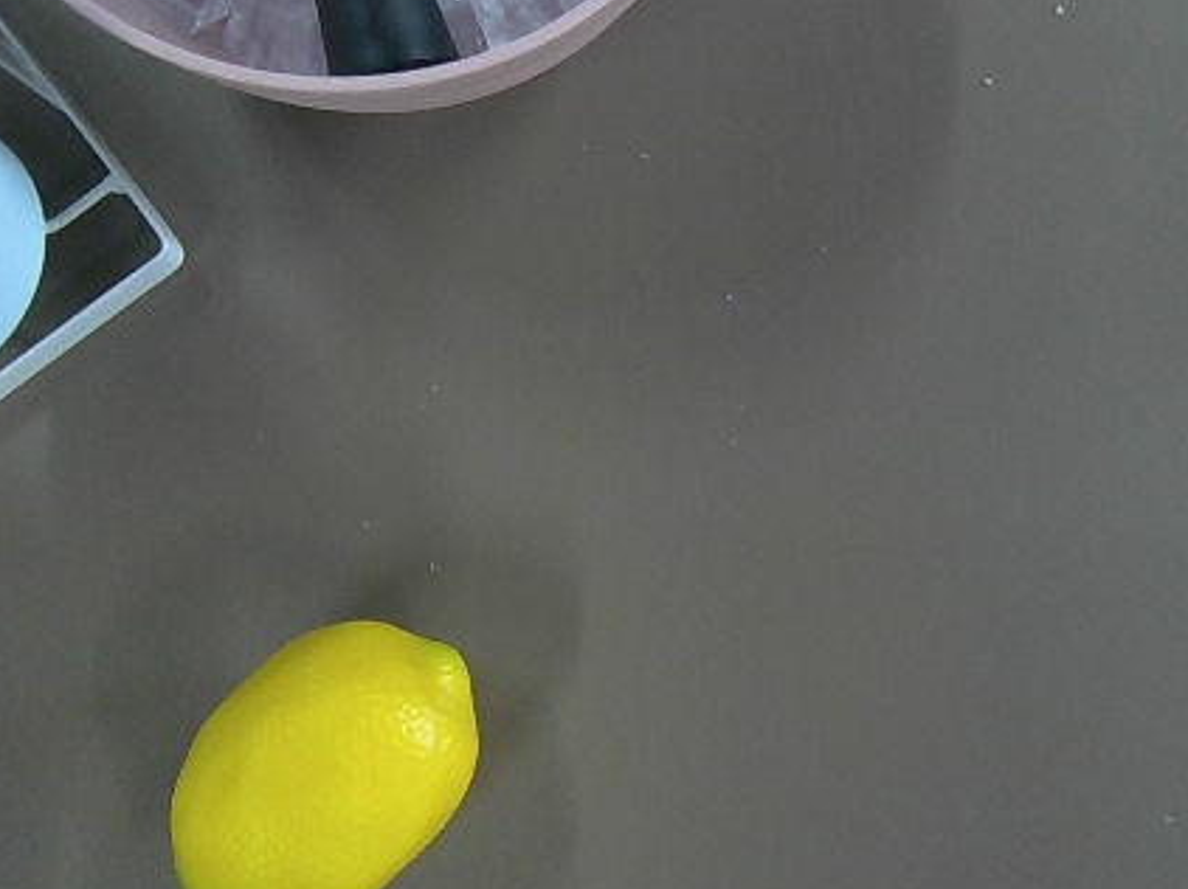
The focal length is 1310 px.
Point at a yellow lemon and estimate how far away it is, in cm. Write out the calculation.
Pixel: (336, 763)
Endpoints: (234, 691), (405, 862)
Span in pixels = √((405 - 234)² + (862 - 691)²) = 242 px
Physical span ≈ 6.2 cm
Depth = focal length × physical span / span in pixels = 1310 × 6.2 / 242 = 33.6 cm
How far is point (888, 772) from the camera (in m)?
0.38
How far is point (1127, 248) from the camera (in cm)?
39.7
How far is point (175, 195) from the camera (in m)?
0.39
